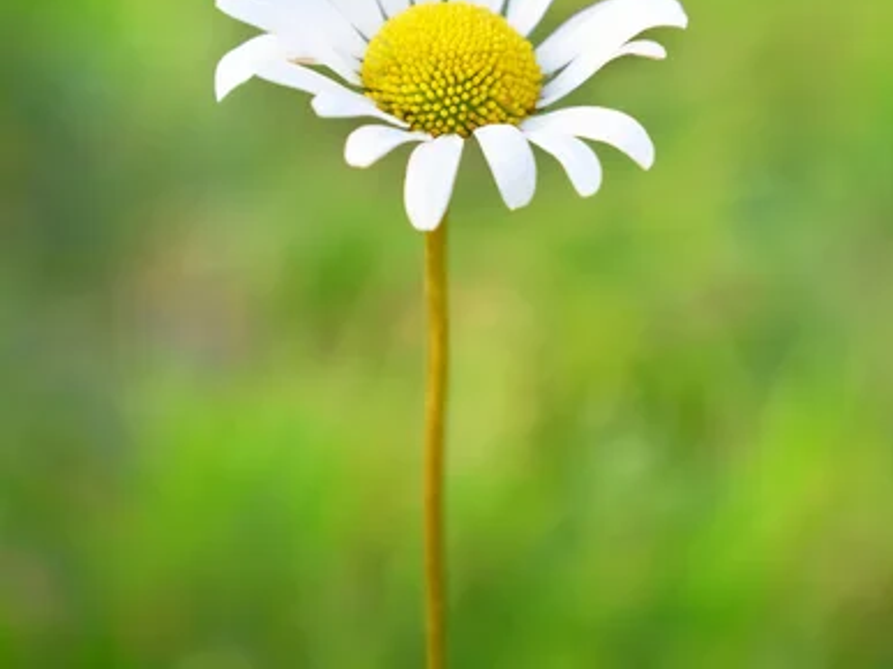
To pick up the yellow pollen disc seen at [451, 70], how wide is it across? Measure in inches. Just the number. 0.6
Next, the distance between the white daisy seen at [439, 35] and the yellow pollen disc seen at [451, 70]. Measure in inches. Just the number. 0.2
